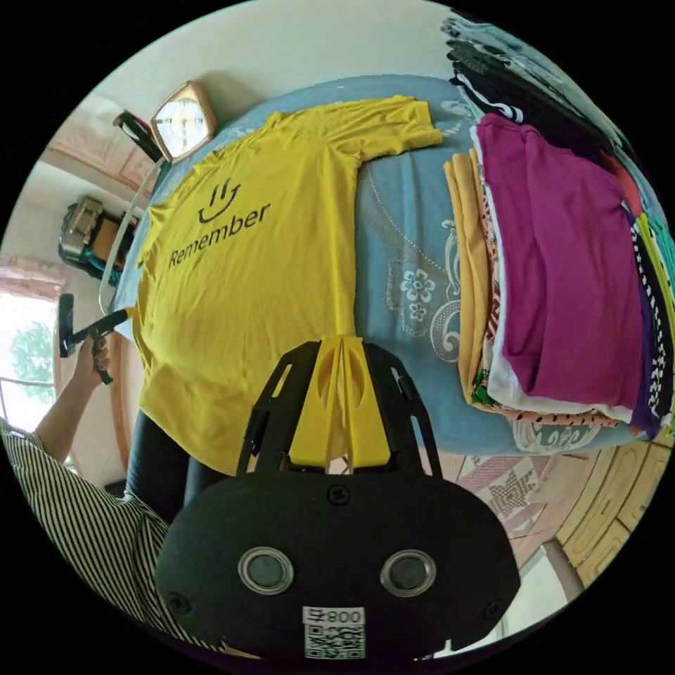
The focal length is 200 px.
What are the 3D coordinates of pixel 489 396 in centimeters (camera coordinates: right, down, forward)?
(12.0, 4.3, 12.8)

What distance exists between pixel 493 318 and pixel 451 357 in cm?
5.8

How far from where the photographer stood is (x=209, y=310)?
28.4 cm

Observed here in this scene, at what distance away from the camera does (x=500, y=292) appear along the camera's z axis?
5.20 inches

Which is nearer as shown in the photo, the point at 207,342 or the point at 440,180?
the point at 440,180

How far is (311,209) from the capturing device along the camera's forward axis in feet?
0.770

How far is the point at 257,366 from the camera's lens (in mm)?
231

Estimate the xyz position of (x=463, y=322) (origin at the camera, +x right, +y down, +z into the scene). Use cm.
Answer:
(12.0, -2.0, 16.9)

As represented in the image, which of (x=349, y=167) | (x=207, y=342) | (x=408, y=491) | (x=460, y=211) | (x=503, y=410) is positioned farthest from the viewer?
(x=207, y=342)

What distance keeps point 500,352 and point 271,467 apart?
0.165 m

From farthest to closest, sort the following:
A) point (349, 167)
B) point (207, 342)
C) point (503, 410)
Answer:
point (207, 342) > point (349, 167) > point (503, 410)

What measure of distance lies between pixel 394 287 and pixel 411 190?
146mm

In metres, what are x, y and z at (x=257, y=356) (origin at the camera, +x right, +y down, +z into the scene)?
(-0.102, 0.017, 0.233)

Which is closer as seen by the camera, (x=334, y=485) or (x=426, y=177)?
(x=334, y=485)

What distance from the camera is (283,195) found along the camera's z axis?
10.17 inches

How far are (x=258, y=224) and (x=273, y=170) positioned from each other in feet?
0.449

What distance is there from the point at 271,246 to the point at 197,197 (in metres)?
0.394

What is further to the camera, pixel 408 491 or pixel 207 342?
pixel 207 342

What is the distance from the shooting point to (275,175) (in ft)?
0.897

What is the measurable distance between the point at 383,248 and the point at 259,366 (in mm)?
205

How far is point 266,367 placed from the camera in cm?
22.6

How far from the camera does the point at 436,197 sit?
19.4cm

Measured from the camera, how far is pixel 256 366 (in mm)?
231
